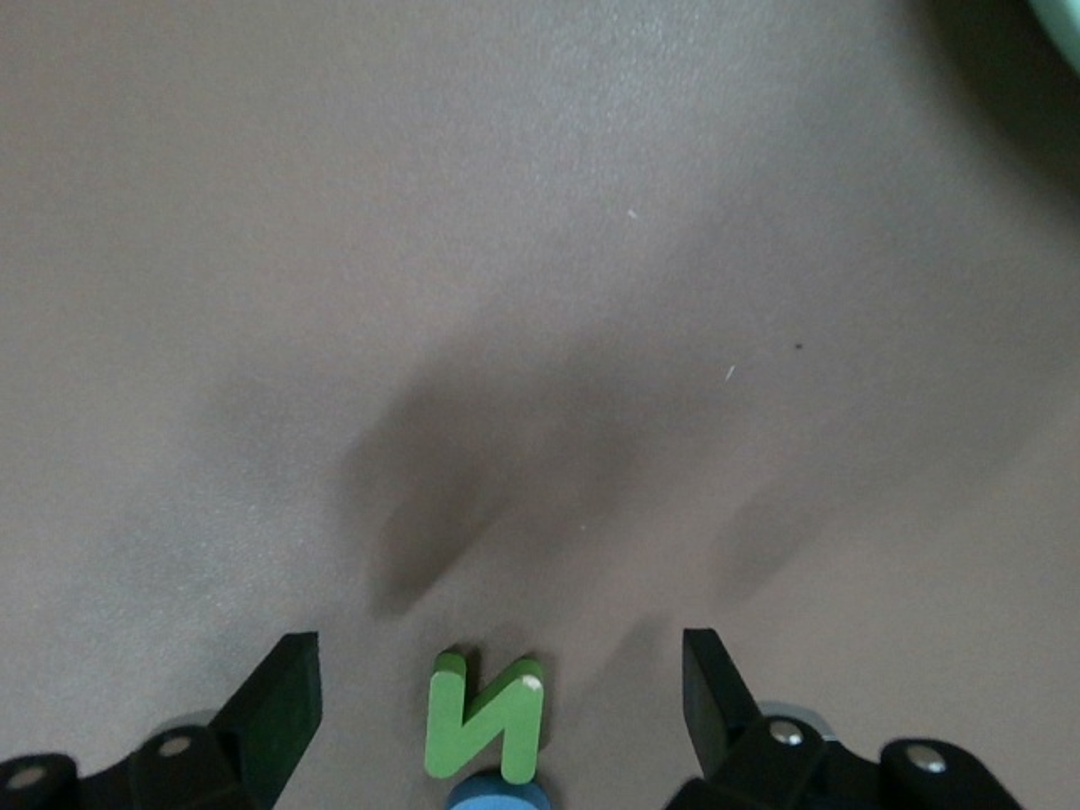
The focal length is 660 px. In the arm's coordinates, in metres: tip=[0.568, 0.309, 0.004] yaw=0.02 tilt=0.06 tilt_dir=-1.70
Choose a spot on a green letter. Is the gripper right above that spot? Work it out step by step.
Green letter: pixel (508, 707)
Spot straight below the gripper: (503, 626)
Offset right in the picture ≈ 0.001 m
Offset up in the picture ≈ -0.021 m
Picture right, in the arm's axes = (cos(yaw), sin(yaw)) = (cos(0.02), sin(0.02)) = (1.000, 0.020)
Picture up, in the arm's axes = (-sin(yaw), cos(yaw)) = (-0.020, 1.000)
Move = offset right * picture right + offset up * picture up = 0.001 * (1.000, 0.020) + (-0.021) * (-0.020, 1.000) = (0.001, -0.021) m
Goal = tip + move = (0.568, 0.309) + (0.001, -0.021) = (0.569, 0.288) m
Length of the move = sqrt(0.001^2 + (-0.021)^2) = 0.021 m
Lined up (within 0.02 m)? 0.021 >= 0.02, so no
